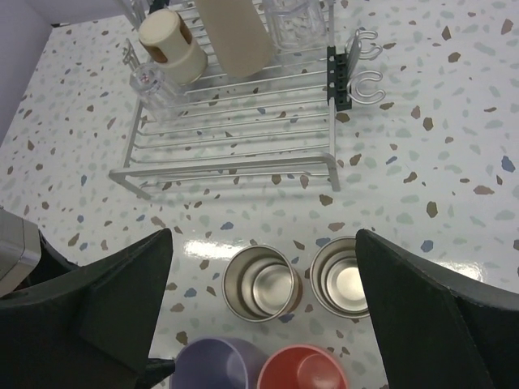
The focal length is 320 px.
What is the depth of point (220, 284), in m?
0.42
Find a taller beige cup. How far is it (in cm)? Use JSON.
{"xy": [240, 40], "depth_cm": 42.6}
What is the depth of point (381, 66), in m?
0.47
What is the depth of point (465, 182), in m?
0.38
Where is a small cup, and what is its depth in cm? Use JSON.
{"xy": [262, 283], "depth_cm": 40.8}
